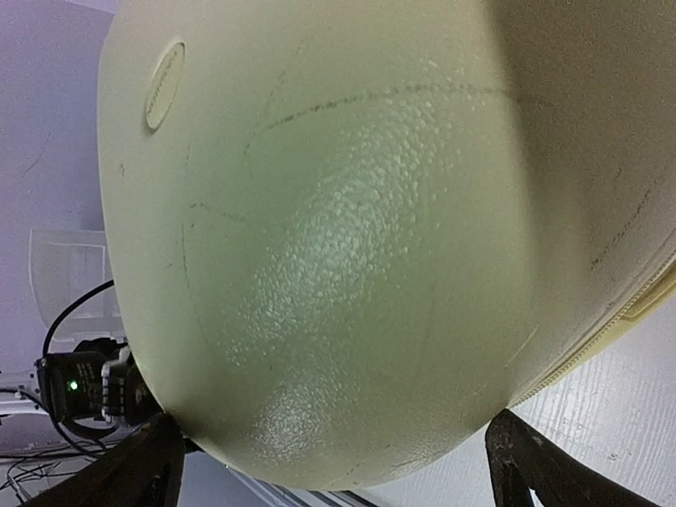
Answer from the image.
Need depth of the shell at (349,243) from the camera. about 2.4 inches
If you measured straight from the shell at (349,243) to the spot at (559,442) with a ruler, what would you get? about 9.9 inches
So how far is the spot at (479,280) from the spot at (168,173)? about 2.8 inches
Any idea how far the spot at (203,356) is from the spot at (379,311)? about 1.7 inches
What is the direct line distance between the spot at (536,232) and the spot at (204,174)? about 2.6 inches
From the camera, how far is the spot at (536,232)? about 2.3 inches
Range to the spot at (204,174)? about 2.8 inches
